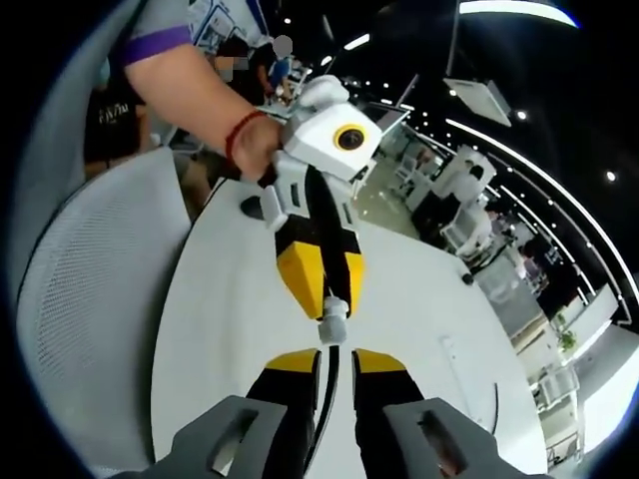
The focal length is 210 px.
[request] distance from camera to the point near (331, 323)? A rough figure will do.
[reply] roughly 12 cm
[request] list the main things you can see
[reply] A white table, grey mesh chairs, a person's arm, a white, black and yellow handheld gripper, a dark cable, people in the background and ceiling lights.
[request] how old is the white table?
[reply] Can't tell the table's age from a photo.
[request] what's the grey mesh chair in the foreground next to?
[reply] the white table
